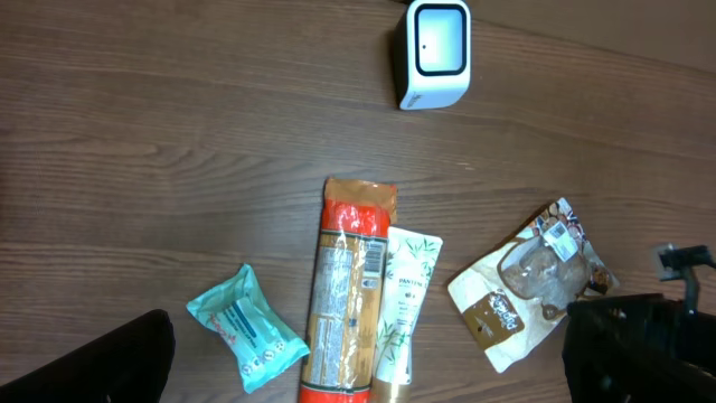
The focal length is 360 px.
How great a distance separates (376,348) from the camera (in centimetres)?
44.8

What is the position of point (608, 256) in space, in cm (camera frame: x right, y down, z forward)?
(40.1, 8.7, 58.2)

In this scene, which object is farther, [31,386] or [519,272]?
[519,272]

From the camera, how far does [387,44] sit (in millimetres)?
528

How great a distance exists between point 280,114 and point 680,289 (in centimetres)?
71.3

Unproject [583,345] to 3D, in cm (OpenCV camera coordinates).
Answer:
(4.7, 3.0, 7.6)

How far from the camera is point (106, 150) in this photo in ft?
1.390

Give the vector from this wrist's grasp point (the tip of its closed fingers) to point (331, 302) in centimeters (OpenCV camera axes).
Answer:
(-3.3, 8.7, 34.3)

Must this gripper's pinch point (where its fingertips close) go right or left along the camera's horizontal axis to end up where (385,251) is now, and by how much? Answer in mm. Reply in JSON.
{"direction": "right", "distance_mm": 34}

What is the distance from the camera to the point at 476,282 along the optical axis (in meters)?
0.504

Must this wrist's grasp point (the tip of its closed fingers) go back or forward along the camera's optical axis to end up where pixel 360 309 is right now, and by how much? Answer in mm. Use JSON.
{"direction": "forward", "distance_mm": 351}

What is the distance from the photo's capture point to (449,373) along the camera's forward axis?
1.629 feet

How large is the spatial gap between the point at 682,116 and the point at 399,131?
55.3 cm

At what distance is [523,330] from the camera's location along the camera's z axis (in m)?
0.501

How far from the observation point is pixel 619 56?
0.634m

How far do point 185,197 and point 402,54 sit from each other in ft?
1.091

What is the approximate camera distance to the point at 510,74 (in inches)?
22.58

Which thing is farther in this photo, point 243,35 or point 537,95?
point 537,95

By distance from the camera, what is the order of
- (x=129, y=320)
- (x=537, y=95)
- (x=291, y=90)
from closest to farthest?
(x=129, y=320) < (x=291, y=90) < (x=537, y=95)

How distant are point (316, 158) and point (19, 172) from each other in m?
0.332

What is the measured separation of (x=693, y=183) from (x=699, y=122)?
0.119 metres

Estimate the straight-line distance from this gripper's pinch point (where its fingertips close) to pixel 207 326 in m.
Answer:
0.373

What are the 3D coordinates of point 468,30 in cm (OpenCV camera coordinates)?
(14.0, -22.2, 46.7)

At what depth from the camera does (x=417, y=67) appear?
459 millimetres

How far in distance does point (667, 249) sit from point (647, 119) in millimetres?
343

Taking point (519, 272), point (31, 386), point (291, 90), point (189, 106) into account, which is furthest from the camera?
point (519, 272)
